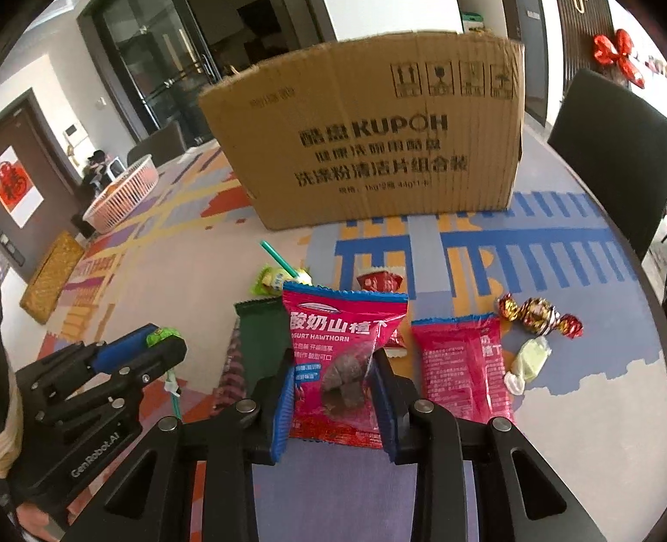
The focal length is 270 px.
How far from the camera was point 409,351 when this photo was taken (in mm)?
151

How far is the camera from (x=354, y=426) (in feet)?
0.329

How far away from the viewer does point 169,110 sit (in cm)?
135.4

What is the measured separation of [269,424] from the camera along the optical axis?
0.067 m

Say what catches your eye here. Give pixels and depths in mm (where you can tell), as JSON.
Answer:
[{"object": "patterned table", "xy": [546, 440]}, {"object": "pink glossy yogurt-hawthorn snack packet", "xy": [338, 354], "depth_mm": 104}, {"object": "brown cardboard box", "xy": [373, 150], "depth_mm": 176}]

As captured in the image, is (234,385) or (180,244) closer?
(234,385)

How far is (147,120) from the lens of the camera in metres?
1.362

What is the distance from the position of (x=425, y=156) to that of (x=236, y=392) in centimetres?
20.8

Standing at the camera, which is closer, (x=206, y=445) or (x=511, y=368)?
(x=206, y=445)

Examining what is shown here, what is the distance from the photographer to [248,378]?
0.479 feet

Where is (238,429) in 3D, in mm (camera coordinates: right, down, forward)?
(-27, 44, 62)

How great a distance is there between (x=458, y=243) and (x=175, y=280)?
0.284 meters

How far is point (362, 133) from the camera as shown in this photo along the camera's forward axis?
0.542ft

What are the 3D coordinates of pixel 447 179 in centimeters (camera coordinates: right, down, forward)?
(8.8, -7.2, 18.5)

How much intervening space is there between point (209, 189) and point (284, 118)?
0.288m

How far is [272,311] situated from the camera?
173 mm

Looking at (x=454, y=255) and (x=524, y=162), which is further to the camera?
(x=524, y=162)

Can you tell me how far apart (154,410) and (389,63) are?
0.999ft
